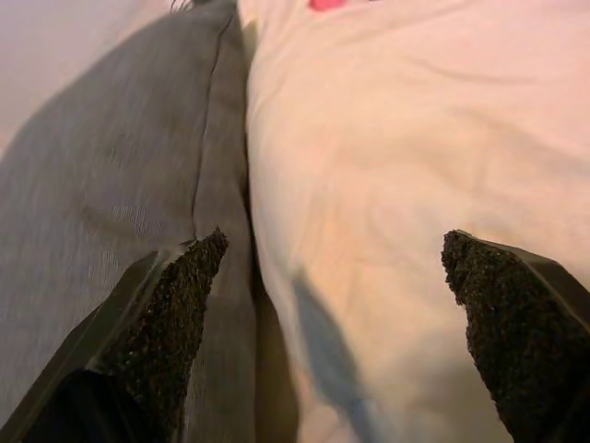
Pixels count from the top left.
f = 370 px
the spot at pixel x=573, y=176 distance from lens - 108 millimetres
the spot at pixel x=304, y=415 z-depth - 169 millimetres
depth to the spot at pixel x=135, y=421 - 64 millimetres
